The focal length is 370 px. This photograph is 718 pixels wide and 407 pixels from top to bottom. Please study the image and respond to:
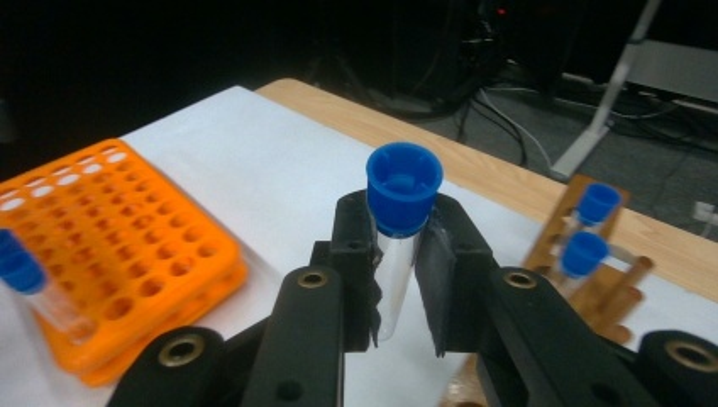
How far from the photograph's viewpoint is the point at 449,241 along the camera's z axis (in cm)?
7.2

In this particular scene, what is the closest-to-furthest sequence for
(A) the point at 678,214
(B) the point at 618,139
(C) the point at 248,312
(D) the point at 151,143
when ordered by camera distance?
1. (C) the point at 248,312
2. (D) the point at 151,143
3. (A) the point at 678,214
4. (B) the point at 618,139

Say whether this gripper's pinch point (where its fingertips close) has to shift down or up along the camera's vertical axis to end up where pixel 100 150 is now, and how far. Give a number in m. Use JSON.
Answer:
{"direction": "up", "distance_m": 0.061}

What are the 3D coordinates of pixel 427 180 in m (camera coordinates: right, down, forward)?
(0.014, -0.004, 0.072)

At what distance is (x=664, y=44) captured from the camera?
1.231m

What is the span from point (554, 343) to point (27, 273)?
0.762 ft

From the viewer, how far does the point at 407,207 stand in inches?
2.63

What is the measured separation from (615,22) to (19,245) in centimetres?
216.5

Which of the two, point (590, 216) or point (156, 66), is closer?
point (590, 216)

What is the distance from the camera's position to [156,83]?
104.9 centimetres

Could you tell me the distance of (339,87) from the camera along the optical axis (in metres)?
1.605

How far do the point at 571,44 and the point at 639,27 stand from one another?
19.7 centimetres

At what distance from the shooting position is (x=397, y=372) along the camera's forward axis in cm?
24.9

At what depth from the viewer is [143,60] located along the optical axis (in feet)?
3.252

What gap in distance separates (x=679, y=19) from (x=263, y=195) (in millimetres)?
1785

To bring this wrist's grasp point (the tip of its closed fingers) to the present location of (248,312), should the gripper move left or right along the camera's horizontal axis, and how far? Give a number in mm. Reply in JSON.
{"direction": "left", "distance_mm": 95}

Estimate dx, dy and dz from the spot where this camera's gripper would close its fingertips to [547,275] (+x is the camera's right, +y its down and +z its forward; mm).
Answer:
(97, 34, 92)

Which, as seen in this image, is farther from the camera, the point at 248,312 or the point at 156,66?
the point at 156,66

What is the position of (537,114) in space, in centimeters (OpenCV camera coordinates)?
(82.6, -40.7, 169.0)

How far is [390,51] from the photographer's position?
1455 millimetres

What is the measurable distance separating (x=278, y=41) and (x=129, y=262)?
1.340 m

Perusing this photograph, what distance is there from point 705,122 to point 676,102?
5.52 inches

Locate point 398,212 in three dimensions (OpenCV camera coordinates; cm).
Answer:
(0.7, 0.2, 6.8)

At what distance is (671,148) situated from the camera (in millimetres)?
1454

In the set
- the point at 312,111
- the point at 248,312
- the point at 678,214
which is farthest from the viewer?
the point at 678,214

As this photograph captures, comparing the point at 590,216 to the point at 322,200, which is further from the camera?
the point at 322,200

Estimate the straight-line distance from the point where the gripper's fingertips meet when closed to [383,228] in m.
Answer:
0.039
